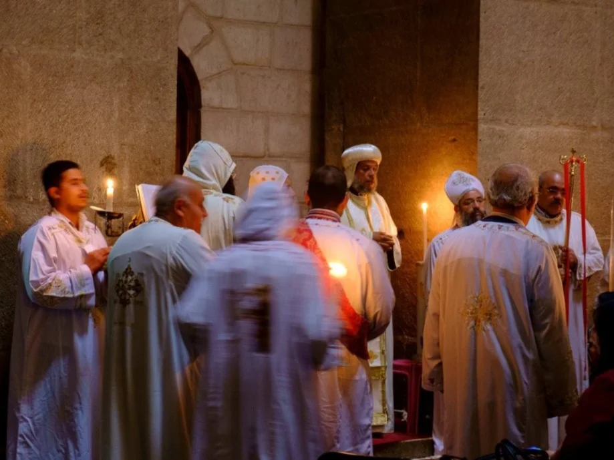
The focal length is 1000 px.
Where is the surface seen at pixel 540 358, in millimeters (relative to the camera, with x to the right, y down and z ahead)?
(1184, 655, 5082)

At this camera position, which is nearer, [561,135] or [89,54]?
[89,54]

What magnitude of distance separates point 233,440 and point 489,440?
1677 mm

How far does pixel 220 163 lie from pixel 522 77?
2.99m

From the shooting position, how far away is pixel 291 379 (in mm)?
4012

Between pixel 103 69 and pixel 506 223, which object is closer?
pixel 506 223

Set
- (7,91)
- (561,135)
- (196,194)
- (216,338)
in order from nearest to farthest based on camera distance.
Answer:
(216,338) < (196,194) < (7,91) < (561,135)

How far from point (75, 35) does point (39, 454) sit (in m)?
2.72

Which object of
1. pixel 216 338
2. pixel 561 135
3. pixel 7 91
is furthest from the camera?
pixel 561 135

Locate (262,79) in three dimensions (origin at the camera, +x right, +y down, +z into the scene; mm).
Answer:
(-415, -1401, 9308)

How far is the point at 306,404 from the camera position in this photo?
4.06 metres

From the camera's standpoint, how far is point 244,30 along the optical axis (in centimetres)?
922

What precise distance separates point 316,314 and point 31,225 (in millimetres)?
3048

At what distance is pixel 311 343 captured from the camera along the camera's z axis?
398 cm

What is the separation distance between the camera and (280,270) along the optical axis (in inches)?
155

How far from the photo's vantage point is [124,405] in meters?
5.17

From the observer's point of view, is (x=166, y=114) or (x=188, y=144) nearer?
(x=166, y=114)

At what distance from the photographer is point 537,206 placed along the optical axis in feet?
24.1

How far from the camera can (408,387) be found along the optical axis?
7612 millimetres

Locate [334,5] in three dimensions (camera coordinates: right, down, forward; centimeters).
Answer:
(25, -209, 932)

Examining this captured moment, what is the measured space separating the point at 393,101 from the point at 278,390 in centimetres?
525

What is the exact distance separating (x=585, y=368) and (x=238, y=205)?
106 inches

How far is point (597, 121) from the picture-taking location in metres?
8.44
